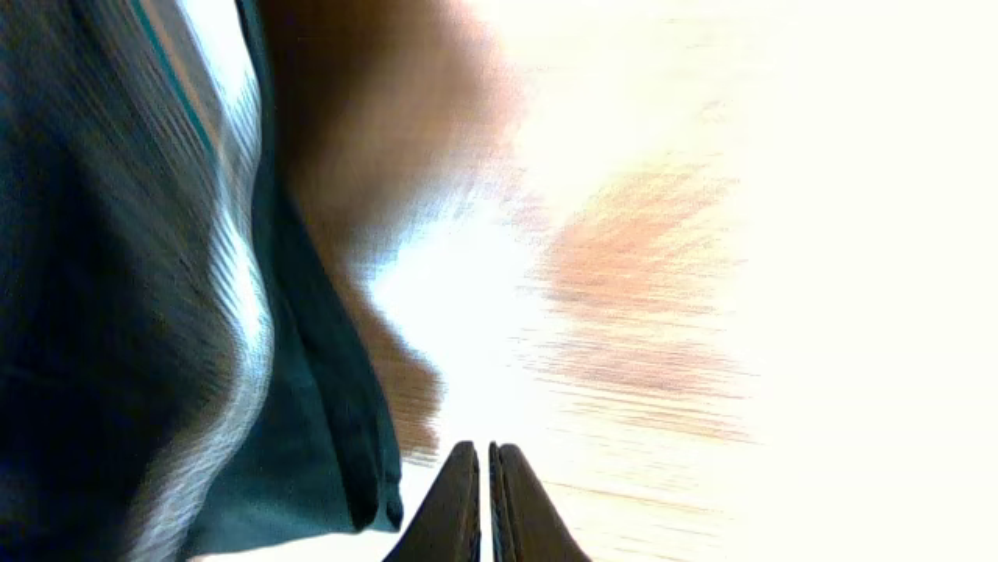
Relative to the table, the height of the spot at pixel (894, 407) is 0 cm.
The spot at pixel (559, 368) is 0 cm above the table.
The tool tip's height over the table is 3 cm.
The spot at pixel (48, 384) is 2 cm above the table.
